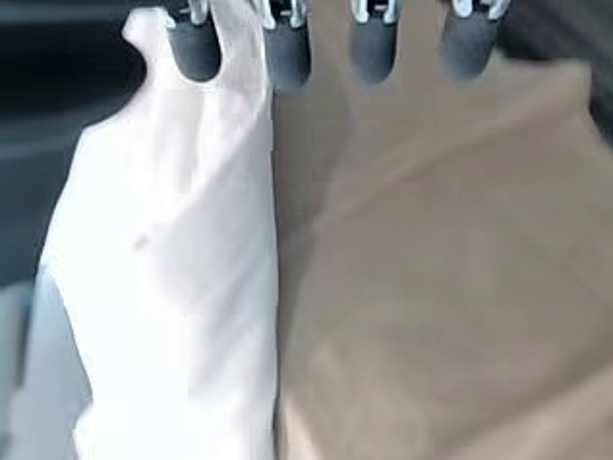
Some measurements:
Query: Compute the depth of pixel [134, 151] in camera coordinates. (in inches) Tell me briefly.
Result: About 15.5 inches from the camera.
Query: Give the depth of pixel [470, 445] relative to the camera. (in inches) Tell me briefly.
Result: I'd say 14.4 inches.
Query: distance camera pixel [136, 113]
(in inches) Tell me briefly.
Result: Estimated at 15.6 inches.
